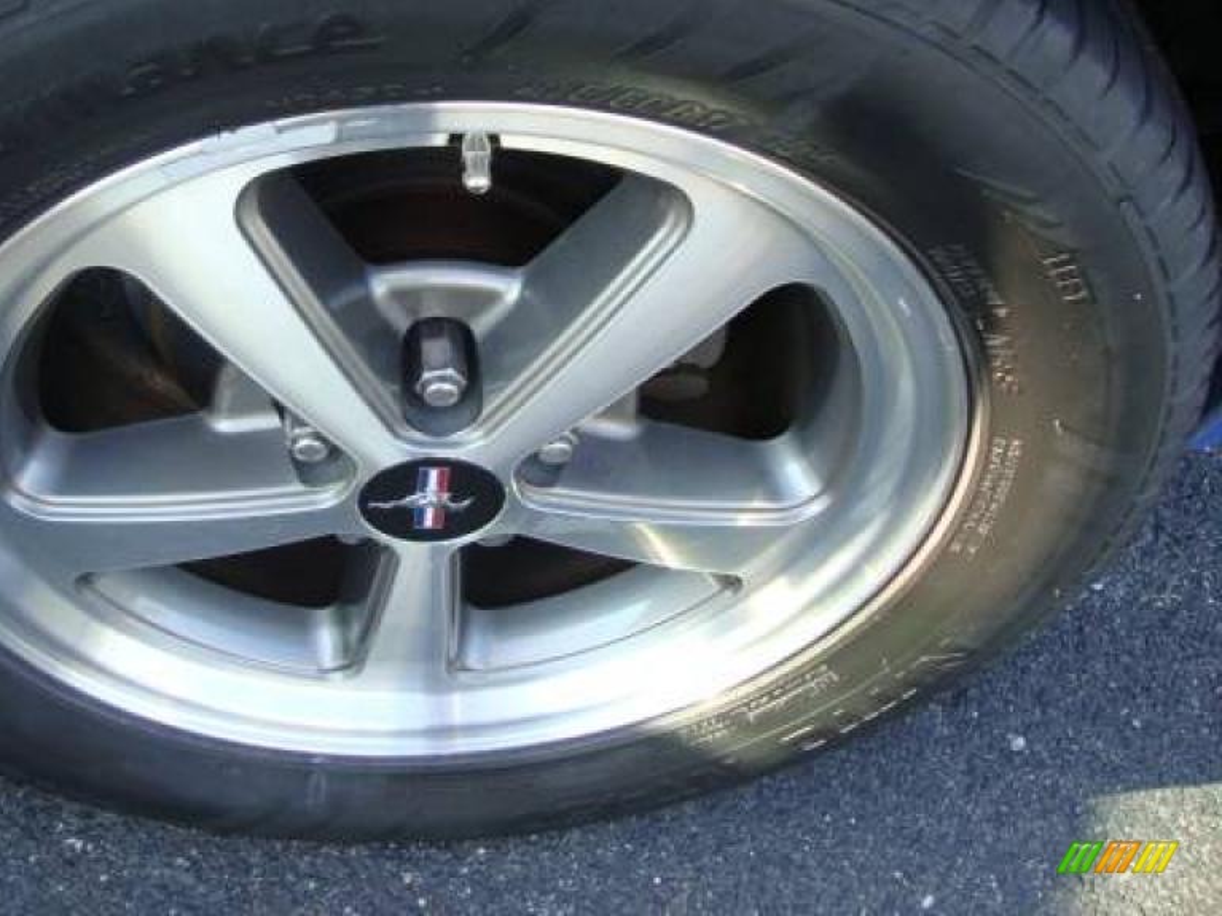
Looking at the wheel spoke at (160, 497), how wide is it?
Options: 6.1 cm | 8.5 cm
Answer: 6.1 cm
Please tell me how long the wheel center cap is.
Options: 10.7 cm | 18.8 cm | 6.1 cm
Answer: 6.1 cm
i need the depth for the wheel spoke at (160, 497)
Options: 68.8 cm | 114.7 cm | 41.3 cm
Answer: 114.7 cm
How far is the wheel spoke at (160, 497) to the wheel rim lip at (324, 704)?
Options: 5.8 cm | 2.6 cm | 12.8 cm
Answer: 12.8 cm
